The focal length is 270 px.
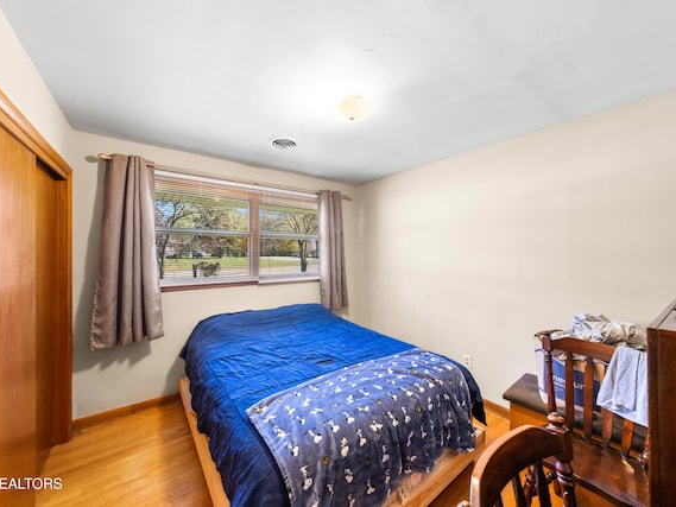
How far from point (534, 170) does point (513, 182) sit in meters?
0.15

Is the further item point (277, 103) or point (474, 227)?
point (474, 227)

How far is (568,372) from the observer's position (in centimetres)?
127

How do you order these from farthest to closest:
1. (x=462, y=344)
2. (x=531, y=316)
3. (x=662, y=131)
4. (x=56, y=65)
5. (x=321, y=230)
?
1. (x=321, y=230)
2. (x=462, y=344)
3. (x=531, y=316)
4. (x=662, y=131)
5. (x=56, y=65)

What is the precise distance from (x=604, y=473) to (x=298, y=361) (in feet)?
5.08

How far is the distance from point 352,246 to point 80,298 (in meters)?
2.76

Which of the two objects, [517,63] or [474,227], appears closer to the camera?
[517,63]

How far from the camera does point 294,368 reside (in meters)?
1.74

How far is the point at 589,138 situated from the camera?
6.03 feet

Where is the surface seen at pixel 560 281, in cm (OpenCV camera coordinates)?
(161, 21, 197)

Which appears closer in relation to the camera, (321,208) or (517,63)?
(517,63)

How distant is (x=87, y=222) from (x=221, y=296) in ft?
3.90

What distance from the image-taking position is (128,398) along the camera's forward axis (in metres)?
2.22

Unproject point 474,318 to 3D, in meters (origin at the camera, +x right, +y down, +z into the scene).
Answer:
(1.23, 0.59, 2.44)

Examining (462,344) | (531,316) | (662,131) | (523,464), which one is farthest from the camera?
(462,344)

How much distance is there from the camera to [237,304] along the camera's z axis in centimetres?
273

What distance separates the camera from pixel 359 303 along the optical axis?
12.1 ft

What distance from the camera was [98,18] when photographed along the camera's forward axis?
107 cm

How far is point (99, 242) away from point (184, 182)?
83 cm

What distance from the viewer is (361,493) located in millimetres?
1104

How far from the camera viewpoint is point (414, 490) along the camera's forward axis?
1.29 metres

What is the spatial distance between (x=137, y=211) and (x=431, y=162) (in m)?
2.72

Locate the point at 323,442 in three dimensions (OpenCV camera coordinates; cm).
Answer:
(-6, 74, 106)
